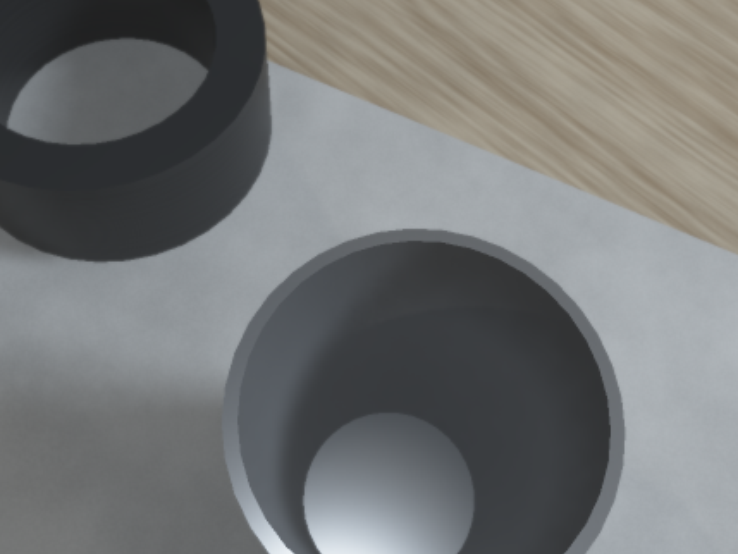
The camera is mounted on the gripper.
Which of pixel 664,52 and pixel 274,326 is at the front, depth-wise? Reply in plain English.
Answer:
Depth-wise, of pixel 664,52 and pixel 274,326, the nearer is pixel 274,326.
Estimate depth: the cup @ 424,429. Roughly is fine. Reply in plain English.
Answer:
From the look of it, the cup @ 424,429 is 11 inches from the camera.
Depth to pixel 632,381, please. Roughly is fine. Reply in plain English.
Answer:
The scene depth at pixel 632,381 is 11 inches.
Straight-line distance, pixel 274,326 to the cup @ 424,429? Roughly is fine. Reply in plain English.
Answer:
Pixel 274,326 and the cup @ 424,429 are 4 inches apart.
